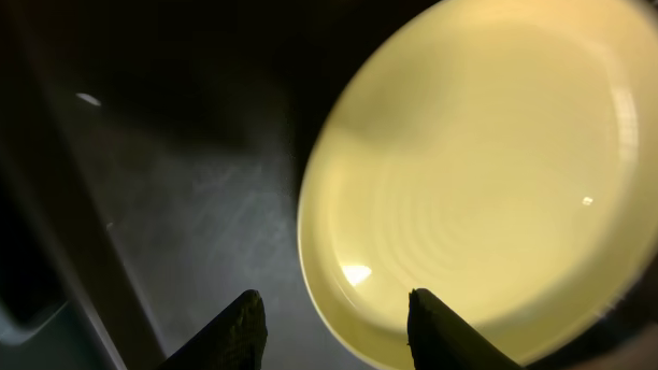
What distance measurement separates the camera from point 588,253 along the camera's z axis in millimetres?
196

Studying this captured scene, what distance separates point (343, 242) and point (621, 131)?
145 millimetres

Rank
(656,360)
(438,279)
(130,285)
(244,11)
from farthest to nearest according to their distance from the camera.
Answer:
(656,360) → (438,279) → (130,285) → (244,11)

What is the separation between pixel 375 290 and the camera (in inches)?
6.84

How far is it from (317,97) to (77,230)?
0.349 feet

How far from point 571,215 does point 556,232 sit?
0.012m

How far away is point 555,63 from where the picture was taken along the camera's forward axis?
148 mm

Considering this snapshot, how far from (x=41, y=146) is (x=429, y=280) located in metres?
0.175

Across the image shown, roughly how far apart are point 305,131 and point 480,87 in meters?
0.077

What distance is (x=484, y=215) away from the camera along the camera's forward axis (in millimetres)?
173

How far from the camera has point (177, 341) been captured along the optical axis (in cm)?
16.1

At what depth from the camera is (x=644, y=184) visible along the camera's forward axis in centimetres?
17.6

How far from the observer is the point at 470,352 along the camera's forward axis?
0.207ft

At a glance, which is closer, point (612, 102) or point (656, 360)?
point (612, 102)

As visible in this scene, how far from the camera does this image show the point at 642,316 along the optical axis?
21.8 cm

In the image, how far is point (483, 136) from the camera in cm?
15.7

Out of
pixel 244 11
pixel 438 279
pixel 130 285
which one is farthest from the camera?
pixel 438 279

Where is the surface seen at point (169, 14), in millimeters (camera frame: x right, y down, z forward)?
(-54, -58, 119)

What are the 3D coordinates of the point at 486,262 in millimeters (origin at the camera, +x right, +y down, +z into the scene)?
(83, 41, 183)

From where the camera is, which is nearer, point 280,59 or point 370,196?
point 280,59

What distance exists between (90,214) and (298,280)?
0.089 m

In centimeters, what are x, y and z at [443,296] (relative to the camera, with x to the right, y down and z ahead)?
(6.1, 5.9, 18.5)
